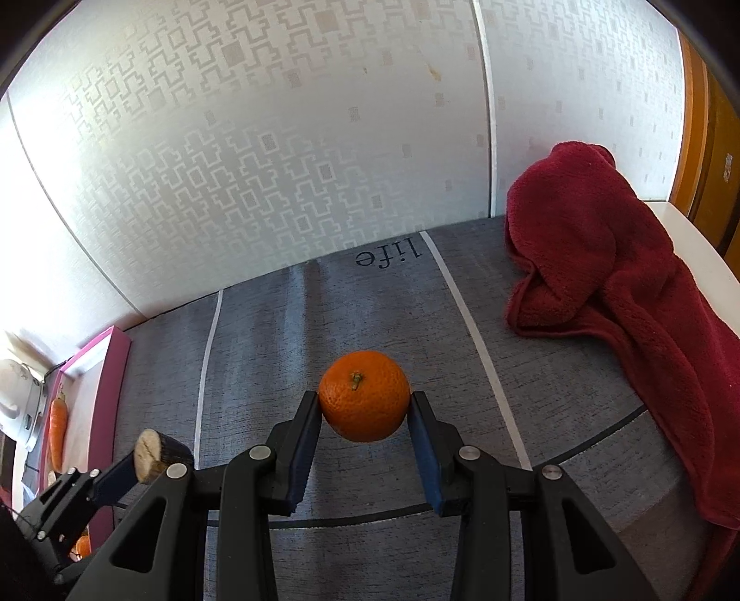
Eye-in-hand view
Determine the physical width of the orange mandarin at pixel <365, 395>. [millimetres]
36 mm
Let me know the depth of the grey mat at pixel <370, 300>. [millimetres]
205 mm
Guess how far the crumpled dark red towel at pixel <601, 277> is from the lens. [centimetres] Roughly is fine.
14 cm
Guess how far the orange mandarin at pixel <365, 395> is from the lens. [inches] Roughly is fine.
4 in
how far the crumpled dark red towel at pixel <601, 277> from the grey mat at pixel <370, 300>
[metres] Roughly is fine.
0.17 m
